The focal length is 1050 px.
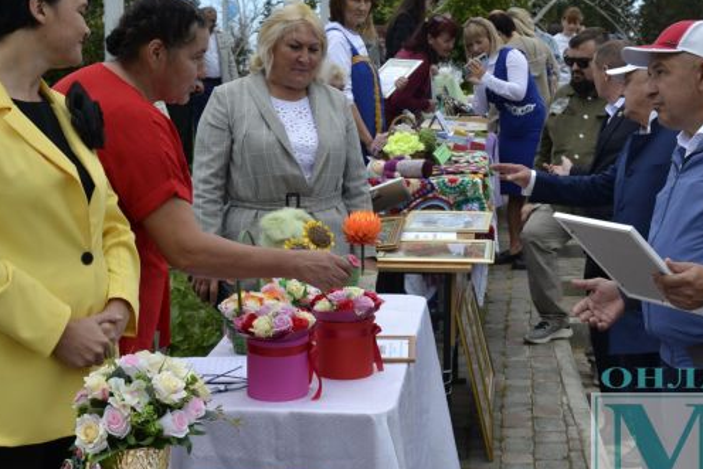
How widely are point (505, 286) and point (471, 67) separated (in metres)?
1.84

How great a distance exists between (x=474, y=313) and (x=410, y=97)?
2648mm

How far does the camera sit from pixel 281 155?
13.9ft

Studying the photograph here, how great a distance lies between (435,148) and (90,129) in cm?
415

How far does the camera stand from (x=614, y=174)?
4.85 meters

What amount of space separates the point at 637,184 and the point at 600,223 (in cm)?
143

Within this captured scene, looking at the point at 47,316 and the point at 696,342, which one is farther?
the point at 696,342

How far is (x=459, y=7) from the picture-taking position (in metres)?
13.7

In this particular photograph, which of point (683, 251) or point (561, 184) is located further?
point (561, 184)

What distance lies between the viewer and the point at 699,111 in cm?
319

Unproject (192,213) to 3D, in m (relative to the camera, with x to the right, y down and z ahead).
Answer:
(-0.48, -0.06, 3.17)

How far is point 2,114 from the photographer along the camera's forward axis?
2541 mm

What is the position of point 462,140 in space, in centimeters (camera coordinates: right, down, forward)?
(84, -70, 790)

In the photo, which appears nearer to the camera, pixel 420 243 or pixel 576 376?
pixel 420 243

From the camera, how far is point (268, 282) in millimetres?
3428

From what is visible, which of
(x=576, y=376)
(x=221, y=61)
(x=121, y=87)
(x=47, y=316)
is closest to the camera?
(x=47, y=316)

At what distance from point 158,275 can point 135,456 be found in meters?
0.82

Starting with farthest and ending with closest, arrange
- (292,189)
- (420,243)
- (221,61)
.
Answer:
(221,61)
(420,243)
(292,189)

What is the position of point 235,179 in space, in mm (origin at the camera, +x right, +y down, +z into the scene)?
(-472, -227, 4331)

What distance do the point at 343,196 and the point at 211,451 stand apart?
158 centimetres

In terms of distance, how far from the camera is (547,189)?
15.9 ft

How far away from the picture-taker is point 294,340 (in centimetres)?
313

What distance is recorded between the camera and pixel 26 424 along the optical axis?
257cm
